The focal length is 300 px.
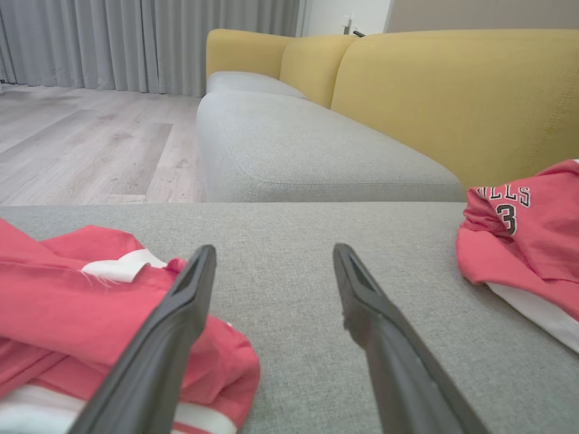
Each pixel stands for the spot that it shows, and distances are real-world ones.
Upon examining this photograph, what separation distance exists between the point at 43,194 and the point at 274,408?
1.250 m

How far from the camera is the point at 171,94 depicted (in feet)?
10.300

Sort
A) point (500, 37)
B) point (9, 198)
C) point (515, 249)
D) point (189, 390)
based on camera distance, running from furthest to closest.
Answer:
point (9, 198), point (500, 37), point (515, 249), point (189, 390)

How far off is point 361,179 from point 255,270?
0.435m

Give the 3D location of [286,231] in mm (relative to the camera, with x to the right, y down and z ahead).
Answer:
(-3, 15, 302)

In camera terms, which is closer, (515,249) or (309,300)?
(309,300)

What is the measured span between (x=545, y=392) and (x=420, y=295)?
0.092 metres

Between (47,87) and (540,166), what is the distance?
3.783 m

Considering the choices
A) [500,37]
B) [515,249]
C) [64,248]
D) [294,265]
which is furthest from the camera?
[500,37]

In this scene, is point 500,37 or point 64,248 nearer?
point 64,248

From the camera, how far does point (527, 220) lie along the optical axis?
273mm

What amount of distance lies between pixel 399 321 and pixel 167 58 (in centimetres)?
366.9

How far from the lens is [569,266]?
24.9cm

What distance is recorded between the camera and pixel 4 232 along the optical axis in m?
0.161

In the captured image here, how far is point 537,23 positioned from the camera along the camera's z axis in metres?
0.916

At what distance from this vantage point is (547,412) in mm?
165

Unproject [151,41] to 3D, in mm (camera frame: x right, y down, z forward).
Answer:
(-1402, -1782, 2946)

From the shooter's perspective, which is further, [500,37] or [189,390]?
[500,37]

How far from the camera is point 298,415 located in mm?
143

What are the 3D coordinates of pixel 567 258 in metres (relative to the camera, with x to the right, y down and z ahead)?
(0.233, 0.035, 0.249)

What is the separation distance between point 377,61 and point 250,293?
4.041 ft

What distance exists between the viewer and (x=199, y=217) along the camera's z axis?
31.3 centimetres

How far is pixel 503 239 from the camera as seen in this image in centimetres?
29.3
